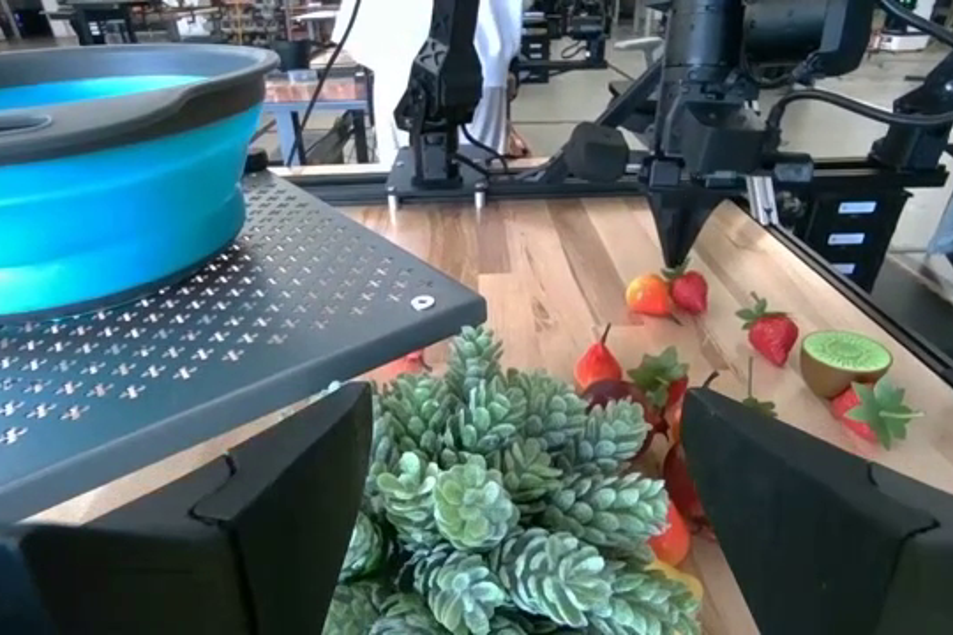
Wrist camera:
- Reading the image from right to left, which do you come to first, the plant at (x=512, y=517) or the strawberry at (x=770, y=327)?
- The strawberry
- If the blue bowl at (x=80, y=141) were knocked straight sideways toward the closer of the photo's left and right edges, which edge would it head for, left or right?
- Left
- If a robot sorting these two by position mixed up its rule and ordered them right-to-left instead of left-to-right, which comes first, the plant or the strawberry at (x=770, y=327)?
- The strawberry
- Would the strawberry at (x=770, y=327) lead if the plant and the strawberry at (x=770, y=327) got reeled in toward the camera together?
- No
